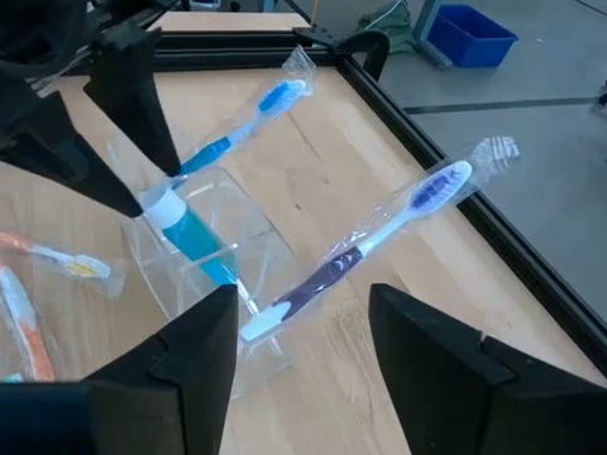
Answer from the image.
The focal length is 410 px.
Depth-wise, along the approach, the white cap at 162,202 lies in front of the fingers by 107 mm.
The sideways correction needed to align the end effector with the white cap at 162,202 is 63 mm to the left.
